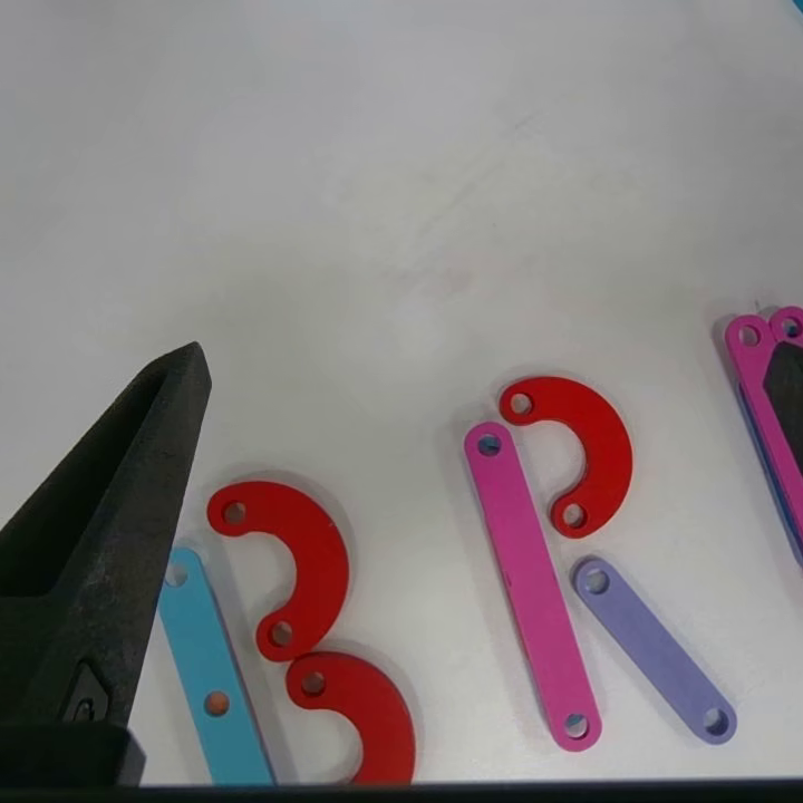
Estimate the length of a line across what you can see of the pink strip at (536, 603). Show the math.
True size ≈ 13.1 cm
Edge pixels: (482, 424), (581, 749)
Size in the image = √((581 - 482)² + (749 - 424)²) = 340 px
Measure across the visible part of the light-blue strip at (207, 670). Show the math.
True size ≈ 2.0 cm
Edge pixels: (181, 680), (234, 662)
Size in the image = √((234 - 181)² + (680 - 662)²) = 56 px
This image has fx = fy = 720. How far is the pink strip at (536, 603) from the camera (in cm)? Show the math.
Distance = focal length × true size / size in the image = 720 × 13.1 / 340 = 27.7 cm
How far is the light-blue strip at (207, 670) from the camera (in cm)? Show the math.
Distance = focal length × true size / size in the image = 720 × 2.0 / 56 = 25.7 cm
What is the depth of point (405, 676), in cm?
28.3
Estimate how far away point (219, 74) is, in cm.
32.9
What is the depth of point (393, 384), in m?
0.305
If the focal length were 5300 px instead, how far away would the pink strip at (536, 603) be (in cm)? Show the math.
Distance = focal length × true size / size in the image = 5300 × 13.1 / 340 = 204.2 cm
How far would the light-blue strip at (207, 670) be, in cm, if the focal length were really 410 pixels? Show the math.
Distance = focal length × true size / size in the image = 410 × 2.0 / 56 = 14.6 cm
